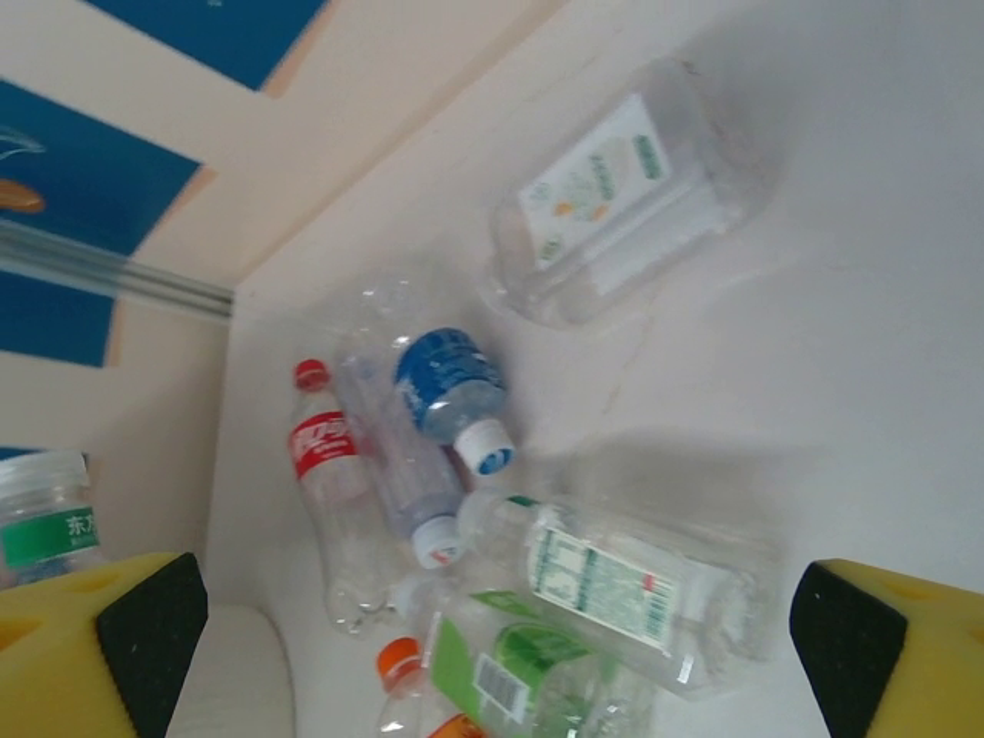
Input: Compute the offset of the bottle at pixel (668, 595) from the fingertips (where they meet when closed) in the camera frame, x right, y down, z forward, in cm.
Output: (6.6, 5.2, 13.3)
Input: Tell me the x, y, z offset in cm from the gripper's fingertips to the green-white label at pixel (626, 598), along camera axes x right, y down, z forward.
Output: (5.3, 5.8, 14.6)
